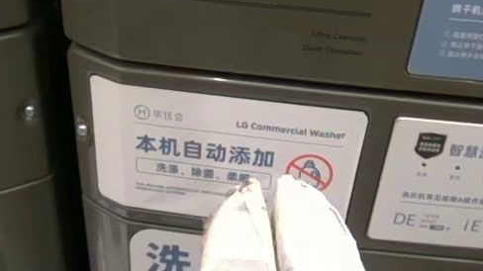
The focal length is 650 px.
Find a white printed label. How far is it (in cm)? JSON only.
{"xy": [185, 142], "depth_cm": 45.9}
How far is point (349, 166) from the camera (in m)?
0.452
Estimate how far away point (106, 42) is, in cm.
42.5
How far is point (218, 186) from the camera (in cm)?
47.7
